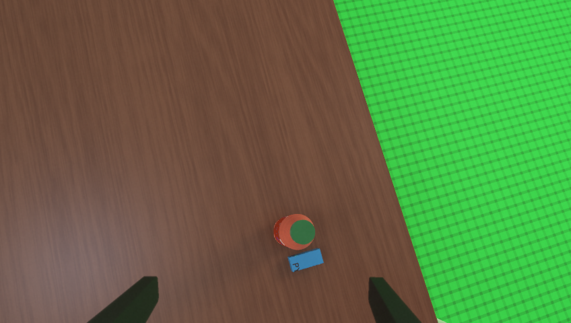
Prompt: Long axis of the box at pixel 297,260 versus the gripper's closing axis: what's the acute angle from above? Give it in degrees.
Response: Approx. 15°

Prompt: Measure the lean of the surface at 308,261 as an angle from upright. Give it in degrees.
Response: Approx. 90°

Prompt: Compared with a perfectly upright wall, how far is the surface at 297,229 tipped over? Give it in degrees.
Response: Approx. 90°

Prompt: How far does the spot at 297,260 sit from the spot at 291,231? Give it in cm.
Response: Approx. 14.3 cm

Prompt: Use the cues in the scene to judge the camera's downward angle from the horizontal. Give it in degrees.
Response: Approx. 77°

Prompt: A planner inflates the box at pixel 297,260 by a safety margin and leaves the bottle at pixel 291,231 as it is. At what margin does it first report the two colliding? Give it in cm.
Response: Approx. 1.5 cm

